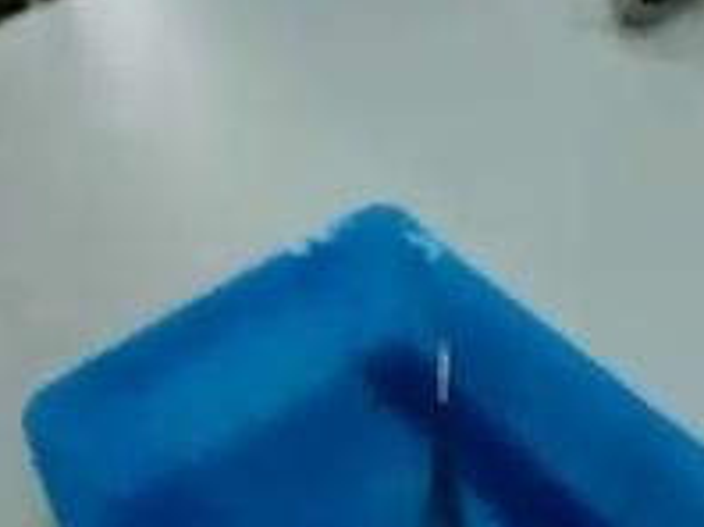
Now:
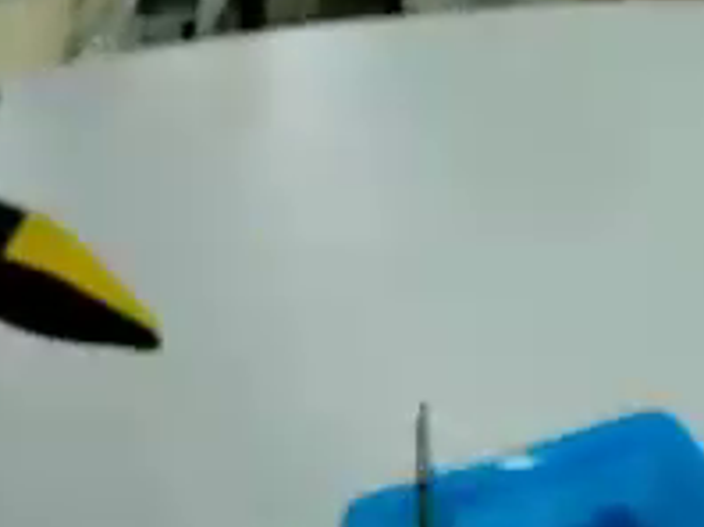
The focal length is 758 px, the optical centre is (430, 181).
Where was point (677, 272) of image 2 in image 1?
[457, 82]
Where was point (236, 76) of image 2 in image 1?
[17, 53]
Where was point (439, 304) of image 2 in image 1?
[202, 189]
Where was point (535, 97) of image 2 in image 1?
out of view
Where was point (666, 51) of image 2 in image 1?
out of view
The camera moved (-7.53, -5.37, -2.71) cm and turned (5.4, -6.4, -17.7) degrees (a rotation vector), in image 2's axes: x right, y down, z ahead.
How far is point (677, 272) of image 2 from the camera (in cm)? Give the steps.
Same point in image 1: (457, 82)
Lens distortion: too large to triangulate
Depth by eye ≈ 41.7 cm
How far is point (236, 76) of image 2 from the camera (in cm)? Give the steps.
Same point in image 1: (17, 53)
Lens distortion: too large to triangulate
Depth by eye ≈ 64.6 cm
